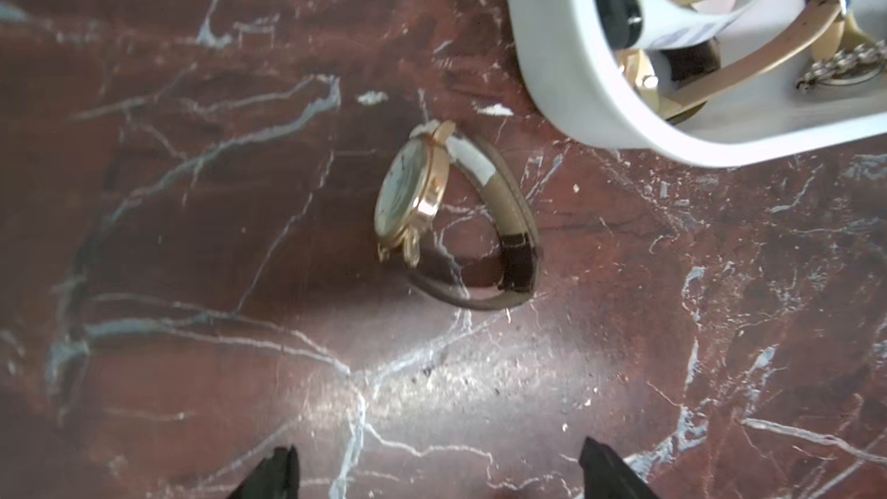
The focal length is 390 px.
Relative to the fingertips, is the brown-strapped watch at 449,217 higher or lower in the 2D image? higher
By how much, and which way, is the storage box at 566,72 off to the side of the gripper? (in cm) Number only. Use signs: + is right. 4
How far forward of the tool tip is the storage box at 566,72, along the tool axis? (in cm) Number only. 6
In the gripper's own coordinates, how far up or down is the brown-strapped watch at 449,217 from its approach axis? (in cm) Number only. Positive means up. 2
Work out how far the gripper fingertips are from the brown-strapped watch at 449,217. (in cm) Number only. 9
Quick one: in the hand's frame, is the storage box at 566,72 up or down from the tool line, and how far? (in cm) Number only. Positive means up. 8
